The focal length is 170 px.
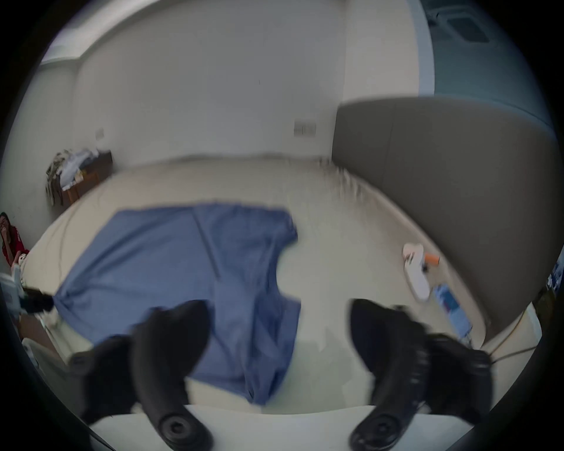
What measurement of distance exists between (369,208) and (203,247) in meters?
0.58

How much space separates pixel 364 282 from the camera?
0.30 metres

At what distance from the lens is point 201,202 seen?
53.6cm

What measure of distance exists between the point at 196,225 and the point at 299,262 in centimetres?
28.6

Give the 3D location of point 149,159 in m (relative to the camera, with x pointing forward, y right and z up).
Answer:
(1.152, -1.243, 0.620)

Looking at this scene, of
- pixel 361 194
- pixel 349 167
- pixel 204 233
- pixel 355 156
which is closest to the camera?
pixel 204 233

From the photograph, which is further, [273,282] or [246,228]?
[246,228]

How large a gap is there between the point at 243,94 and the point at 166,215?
1103 millimetres

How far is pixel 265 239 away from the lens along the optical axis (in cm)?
37.6

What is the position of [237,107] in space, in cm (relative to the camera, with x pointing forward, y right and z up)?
(104.0, -33.9, 90.9)

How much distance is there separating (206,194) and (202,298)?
44.9 centimetres

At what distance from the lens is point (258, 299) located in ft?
0.83

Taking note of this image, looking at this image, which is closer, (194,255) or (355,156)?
(194,255)

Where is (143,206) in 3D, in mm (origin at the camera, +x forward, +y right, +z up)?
(500, -538, 77)

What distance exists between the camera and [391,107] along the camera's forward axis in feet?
1.62

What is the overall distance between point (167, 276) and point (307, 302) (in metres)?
0.28

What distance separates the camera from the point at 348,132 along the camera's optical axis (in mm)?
928

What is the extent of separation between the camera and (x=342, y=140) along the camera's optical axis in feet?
3.38

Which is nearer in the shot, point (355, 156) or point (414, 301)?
point (414, 301)

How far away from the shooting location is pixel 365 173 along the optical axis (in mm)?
784

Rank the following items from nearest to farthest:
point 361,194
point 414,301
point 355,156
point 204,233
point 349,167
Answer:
1. point 414,301
2. point 204,233
3. point 361,194
4. point 355,156
5. point 349,167

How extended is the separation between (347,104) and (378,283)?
1138 millimetres

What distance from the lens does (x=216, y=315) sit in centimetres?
22.8
